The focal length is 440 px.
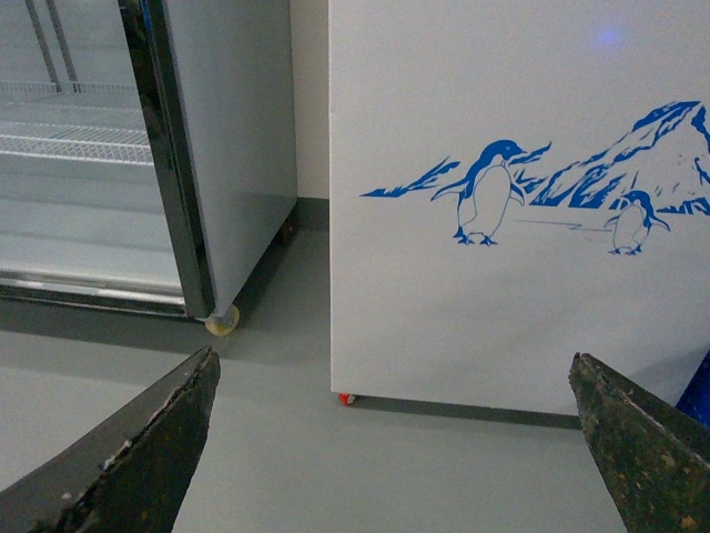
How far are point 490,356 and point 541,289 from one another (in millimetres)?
119

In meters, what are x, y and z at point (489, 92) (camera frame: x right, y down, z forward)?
(0.129, -0.172, 0.421)

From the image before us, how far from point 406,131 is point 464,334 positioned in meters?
0.274

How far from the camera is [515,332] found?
568 mm

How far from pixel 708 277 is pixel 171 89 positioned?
25.97 inches

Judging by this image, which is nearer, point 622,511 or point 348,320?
point 622,511

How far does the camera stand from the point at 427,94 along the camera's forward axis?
429 millimetres

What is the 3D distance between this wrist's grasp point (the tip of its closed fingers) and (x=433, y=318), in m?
0.482

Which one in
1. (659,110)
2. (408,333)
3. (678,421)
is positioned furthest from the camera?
(408,333)

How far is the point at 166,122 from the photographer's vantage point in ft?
1.786

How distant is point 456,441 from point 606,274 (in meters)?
0.356

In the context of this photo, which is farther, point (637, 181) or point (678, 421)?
point (637, 181)

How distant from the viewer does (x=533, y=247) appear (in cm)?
50.2

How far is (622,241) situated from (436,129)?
9.57 inches

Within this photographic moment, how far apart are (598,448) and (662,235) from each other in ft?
1.588

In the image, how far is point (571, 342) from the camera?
565 millimetres

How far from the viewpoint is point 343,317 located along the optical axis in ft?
1.953

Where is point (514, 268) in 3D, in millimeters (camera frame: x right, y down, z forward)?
(188, -6, 520)

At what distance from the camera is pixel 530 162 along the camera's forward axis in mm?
451

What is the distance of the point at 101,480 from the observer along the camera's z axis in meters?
0.062

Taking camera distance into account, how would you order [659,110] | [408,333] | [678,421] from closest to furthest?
[678,421], [659,110], [408,333]

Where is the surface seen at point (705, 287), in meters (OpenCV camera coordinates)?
(0.398, 0.016, 0.498)

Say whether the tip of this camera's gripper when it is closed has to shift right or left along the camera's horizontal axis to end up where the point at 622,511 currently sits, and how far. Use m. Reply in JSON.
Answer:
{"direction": "right", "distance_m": 0.042}

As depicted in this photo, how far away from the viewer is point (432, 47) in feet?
1.331

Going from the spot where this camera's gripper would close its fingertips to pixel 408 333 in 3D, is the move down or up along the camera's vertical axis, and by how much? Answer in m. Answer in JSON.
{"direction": "down", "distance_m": 0.059}

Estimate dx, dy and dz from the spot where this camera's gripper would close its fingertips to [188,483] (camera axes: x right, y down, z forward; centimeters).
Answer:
(-4.2, 2.0, -1.4)
